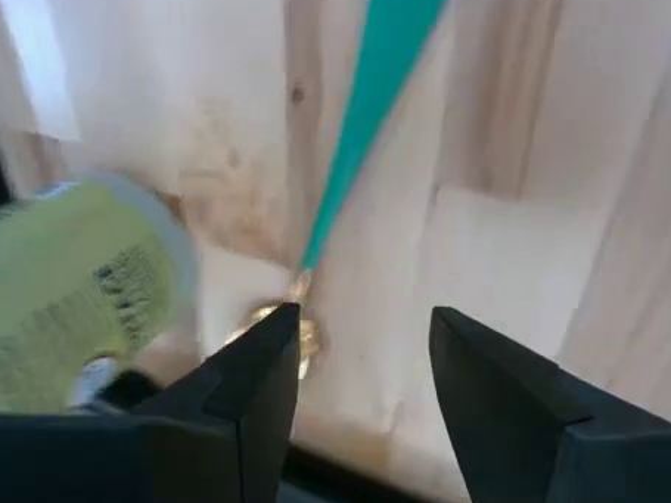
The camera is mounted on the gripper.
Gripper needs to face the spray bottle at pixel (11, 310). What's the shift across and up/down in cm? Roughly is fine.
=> 8 centimeters left / 0 centimeters up
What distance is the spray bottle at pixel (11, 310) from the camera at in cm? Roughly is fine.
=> 11 centimeters
